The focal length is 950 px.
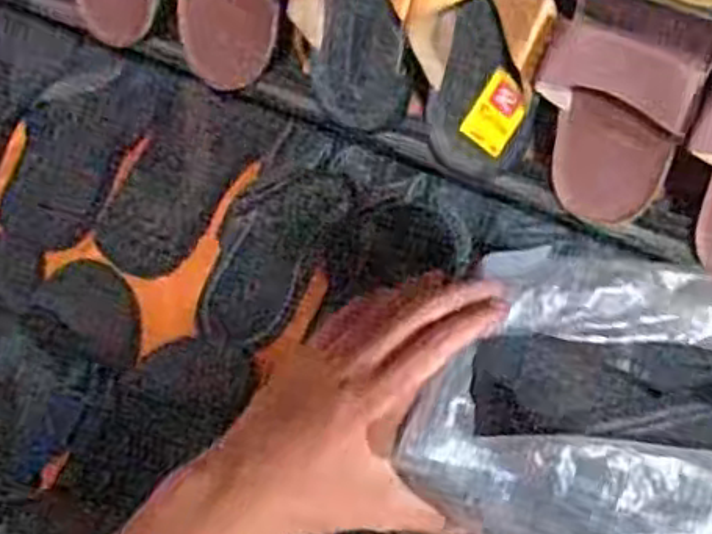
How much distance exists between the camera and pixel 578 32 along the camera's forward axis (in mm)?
624

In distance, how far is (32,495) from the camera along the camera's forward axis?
0.756 metres

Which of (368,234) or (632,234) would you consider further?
(368,234)

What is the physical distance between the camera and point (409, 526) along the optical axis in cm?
48.5

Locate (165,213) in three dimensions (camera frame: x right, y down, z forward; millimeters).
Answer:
(-167, -47, 878)

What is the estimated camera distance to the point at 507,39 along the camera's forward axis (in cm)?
63.8

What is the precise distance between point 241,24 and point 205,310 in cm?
23.7

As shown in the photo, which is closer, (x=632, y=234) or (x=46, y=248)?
(x=632, y=234)

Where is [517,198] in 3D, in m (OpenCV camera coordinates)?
(0.129, -0.054, 0.746)

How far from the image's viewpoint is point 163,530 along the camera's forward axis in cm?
45.1

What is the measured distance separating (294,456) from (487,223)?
0.394m

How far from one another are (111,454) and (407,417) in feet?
1.207

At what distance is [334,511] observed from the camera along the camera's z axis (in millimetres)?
474

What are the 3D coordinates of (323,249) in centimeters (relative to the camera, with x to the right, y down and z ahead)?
(-2.5, -1.4, 81.6)

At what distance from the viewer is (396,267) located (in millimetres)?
784

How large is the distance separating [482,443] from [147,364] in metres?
0.421

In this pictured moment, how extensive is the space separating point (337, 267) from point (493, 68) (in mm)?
216

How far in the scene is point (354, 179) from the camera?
2.729 feet

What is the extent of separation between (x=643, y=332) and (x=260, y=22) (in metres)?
0.411

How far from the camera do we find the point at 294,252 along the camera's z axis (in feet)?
2.699
